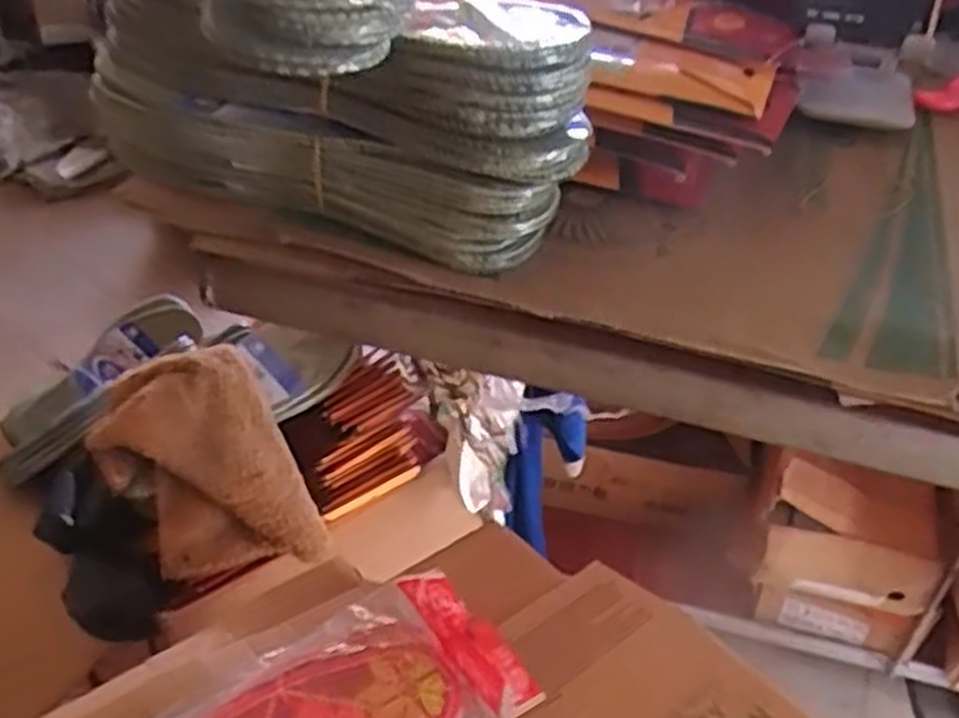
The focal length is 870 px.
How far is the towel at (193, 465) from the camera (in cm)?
72.9
